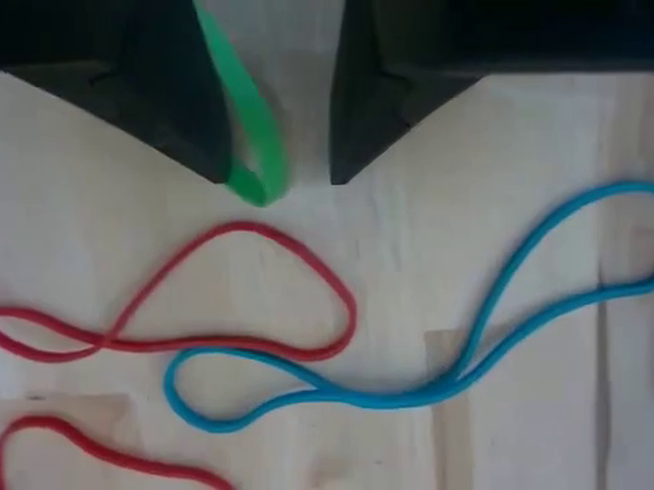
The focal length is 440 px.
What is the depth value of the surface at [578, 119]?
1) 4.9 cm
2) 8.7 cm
2) 8.7 cm

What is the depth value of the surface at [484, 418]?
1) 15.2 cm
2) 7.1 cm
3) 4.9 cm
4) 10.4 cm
4) 10.4 cm

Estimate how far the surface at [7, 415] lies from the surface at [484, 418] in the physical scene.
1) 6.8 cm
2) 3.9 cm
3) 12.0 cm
3) 12.0 cm

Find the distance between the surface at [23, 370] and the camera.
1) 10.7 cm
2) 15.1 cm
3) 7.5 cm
1) 10.7 cm

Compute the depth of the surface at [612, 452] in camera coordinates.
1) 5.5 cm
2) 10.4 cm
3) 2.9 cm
2) 10.4 cm

